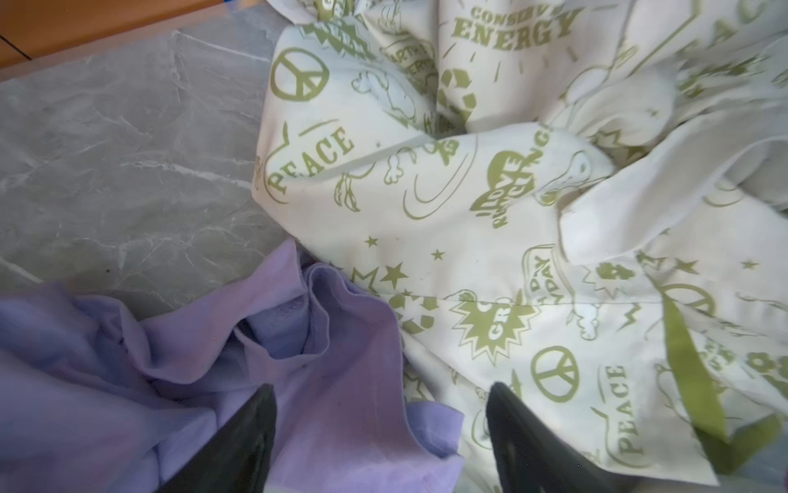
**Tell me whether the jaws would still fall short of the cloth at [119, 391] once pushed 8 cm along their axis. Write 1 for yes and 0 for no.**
0

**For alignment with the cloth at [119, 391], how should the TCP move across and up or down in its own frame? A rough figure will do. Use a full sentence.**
The sideways and vertical offset from the gripper's axis to the cloth at [119, 391] is 15 cm left and 5 cm down.

